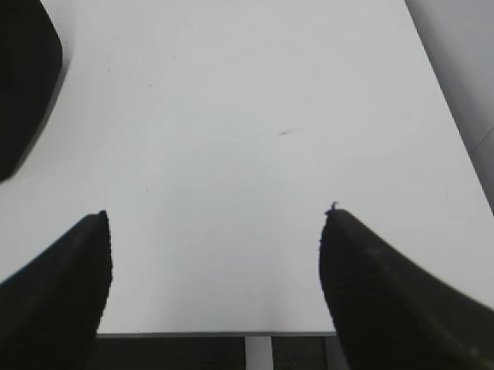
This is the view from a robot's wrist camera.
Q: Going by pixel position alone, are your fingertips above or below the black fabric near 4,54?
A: below
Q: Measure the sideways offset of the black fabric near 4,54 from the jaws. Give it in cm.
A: 17.4 centimetres to the left
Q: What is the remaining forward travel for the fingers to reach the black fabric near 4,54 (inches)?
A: around 10.4 inches
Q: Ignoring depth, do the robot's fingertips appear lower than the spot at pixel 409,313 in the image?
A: no
